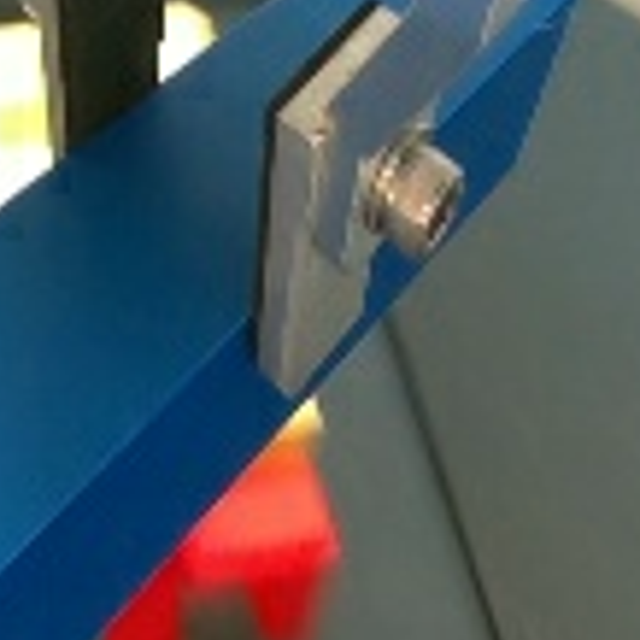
| more distant: the spot at pixel <507, 537> or the spot at pixel <261, 537> | The spot at pixel <507, 537>. |
| camera-to-spot at pixel <431, 590> distance | 45.8 cm. |
| the spot at pixel <490, 595> depth estimate | 45.1 cm. |
| depth of the spot at pixel <237, 366> | 14.3 cm. |
